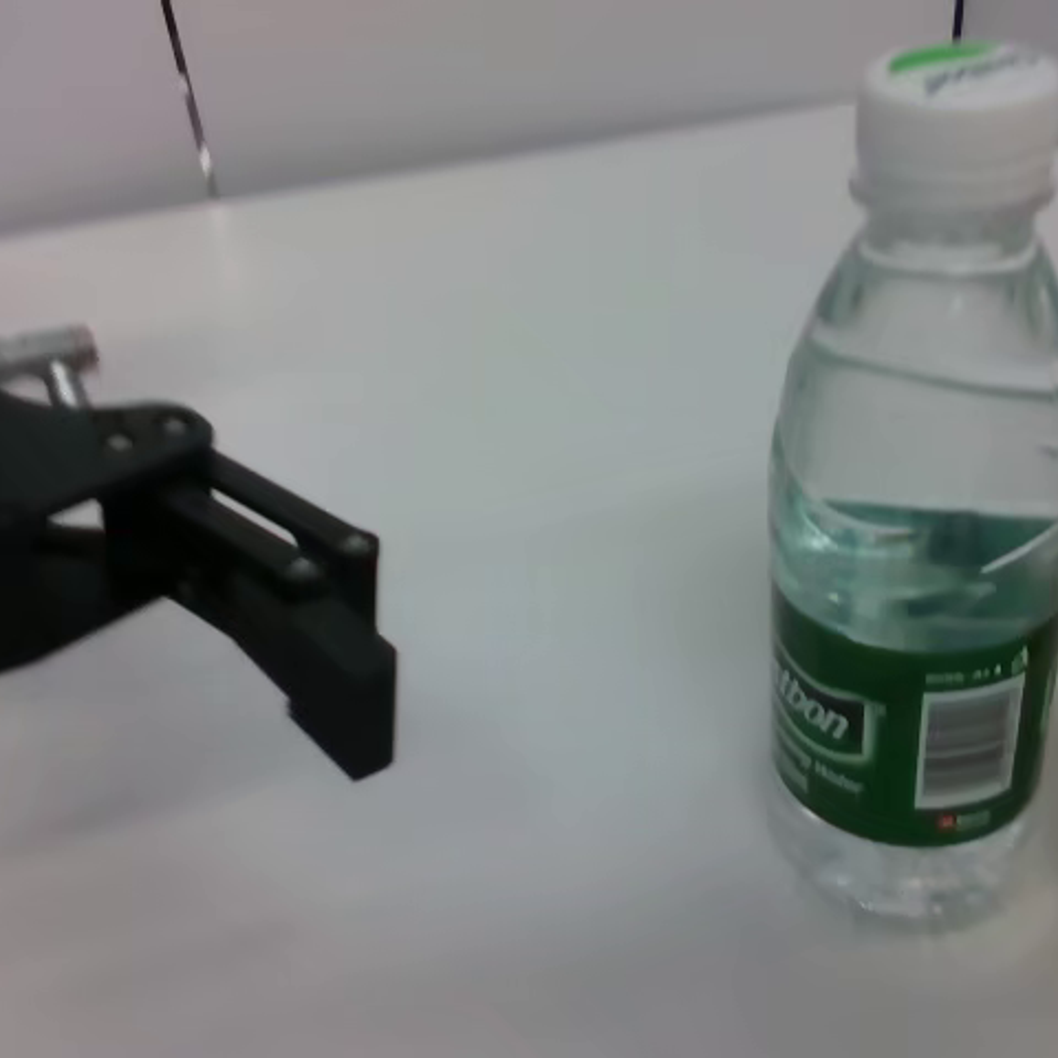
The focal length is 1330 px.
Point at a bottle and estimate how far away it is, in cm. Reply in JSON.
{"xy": [926, 474], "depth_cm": 22.8}
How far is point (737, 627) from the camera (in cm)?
38.6
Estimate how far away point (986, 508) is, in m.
0.230
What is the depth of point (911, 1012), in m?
0.271
